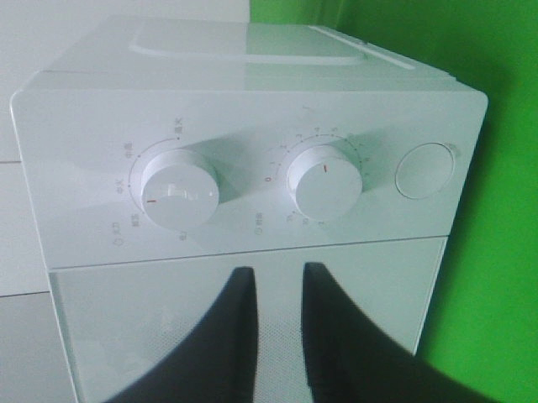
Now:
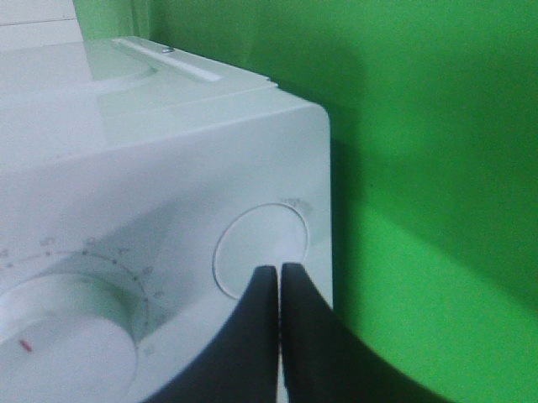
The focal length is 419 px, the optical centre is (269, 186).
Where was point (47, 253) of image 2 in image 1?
[332, 135]
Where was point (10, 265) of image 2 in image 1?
[317, 135]
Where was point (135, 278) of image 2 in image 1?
[360, 161]
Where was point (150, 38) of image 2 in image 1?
[338, 29]
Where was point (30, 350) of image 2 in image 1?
[326, 171]
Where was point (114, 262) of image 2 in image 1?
[355, 149]
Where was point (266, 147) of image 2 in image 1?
[447, 110]
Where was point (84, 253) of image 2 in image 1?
[345, 140]
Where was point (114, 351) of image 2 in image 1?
[351, 189]
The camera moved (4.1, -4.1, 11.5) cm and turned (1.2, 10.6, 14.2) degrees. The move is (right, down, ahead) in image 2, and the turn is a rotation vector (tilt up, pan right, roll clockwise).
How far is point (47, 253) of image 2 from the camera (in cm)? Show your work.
Match in image 1: (332, 135)
Lens distortion: small
With the camera's turn undone = (332, 135) rotated by (-1.2, -10.6, -14.2) degrees = (242, 140)
Shift in x = 242 - 47 = 195 px
Pixels from centre = 242 - 269 = -27 px
Depth = (focal length × move right - pixels from centre × move ahead) / shift = (419 × 4.1 - (-27) × 11.5) / 195 = (1717.9 - (-310.5)) / 195 = 2028.4 / 195 = 10.4 cm
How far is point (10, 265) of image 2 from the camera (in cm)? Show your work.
Match in image 1: (317, 135)
Lens distortion: small
With the camera's turn undone = (317, 135) rotated by (-1.2, -10.6, -14.2) degrees = (227, 143)
Shift in x = 227 - 10 = 217 px
Pixels from centre = 227 - 269 = -42 px
Depth = (focal length × move right - pixels from centre × move ahead) / shift = (419 × 4.1 - (-42) × 11.5) / 217 = (1717.9 - (-483)) / 217 = 2200.9 / 217 = 10.1 cm
